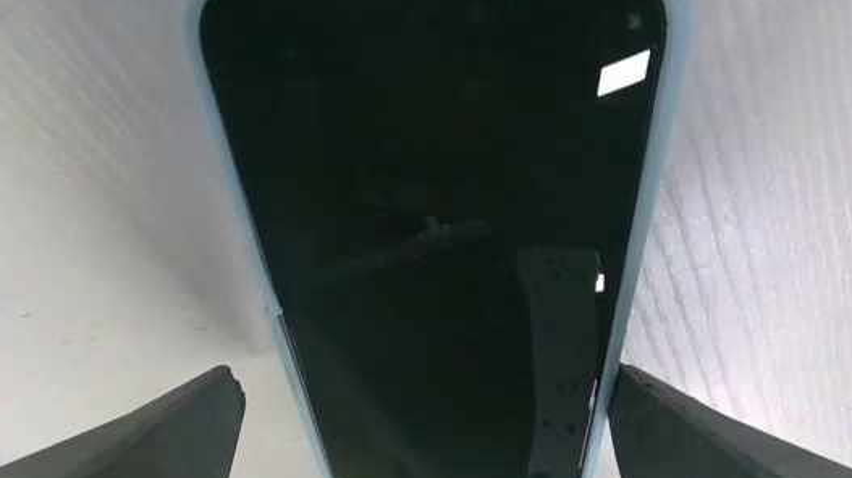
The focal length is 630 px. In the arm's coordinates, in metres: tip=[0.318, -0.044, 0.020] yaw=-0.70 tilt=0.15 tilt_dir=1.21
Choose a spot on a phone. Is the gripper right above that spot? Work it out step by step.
Phone: at (435, 222)
Spot straight below the gripper: (422, 376)
Error right in the image ≈ 0.002 m
Error up in the image ≈ 0.045 m
Image right, in the arm's axes = (cos(yaw), sin(yaw)) = (cos(-0.70), sin(-0.70)) = (0.765, -0.644)
Image up, in the arm's axes = (-sin(yaw), cos(yaw)) = (0.644, 0.765)
Move = error right · image right + error up · image up = 0.002 · (0.765, -0.644) + 0.045 · (0.644, 0.765) = (0.031, 0.033) m
Target = tip + move = (0.318, -0.044) + (0.031, 0.033) = (0.349, -0.011) m
Distance to move = √(0.031² + 0.033²) = 0.045 m
Lined up (within 0.02 m)? 0.045 ≥ 0.02, so no
